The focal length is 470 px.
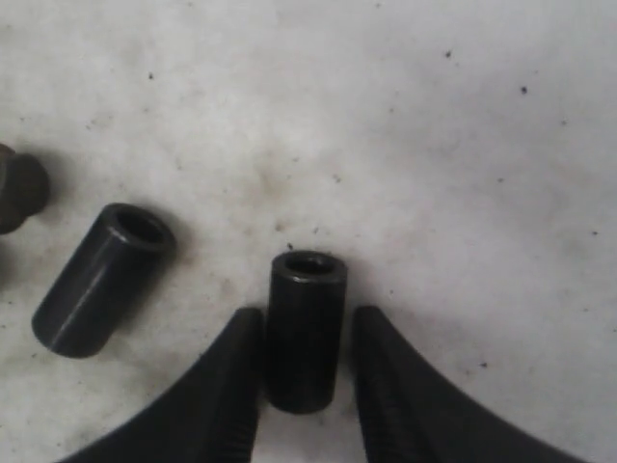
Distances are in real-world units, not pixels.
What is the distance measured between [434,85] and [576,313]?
6.8cm

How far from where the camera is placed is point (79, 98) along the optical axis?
0.364 feet

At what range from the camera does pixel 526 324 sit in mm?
121

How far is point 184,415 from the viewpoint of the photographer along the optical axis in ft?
0.234

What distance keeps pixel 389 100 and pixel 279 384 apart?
2.78 inches

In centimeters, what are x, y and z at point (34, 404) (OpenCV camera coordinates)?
(-7.6, 5.3, 13.1)

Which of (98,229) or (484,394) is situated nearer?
(98,229)

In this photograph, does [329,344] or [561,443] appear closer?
[329,344]

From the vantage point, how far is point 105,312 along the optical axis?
109mm

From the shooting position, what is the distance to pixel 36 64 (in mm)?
109

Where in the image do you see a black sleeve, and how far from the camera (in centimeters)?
(307,333), 10.4 centimeters

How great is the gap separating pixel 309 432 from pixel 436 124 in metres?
0.088

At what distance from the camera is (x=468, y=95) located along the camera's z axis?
109 mm

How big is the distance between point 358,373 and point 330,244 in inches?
1.22

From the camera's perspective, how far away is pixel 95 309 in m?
0.108

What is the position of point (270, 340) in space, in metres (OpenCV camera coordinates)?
(-0.009, 0.030, 0.110)

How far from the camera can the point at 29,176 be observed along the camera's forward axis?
10.7 cm

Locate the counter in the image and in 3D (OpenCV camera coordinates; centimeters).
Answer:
(434,145), at (3.0, -1.5, 11.2)
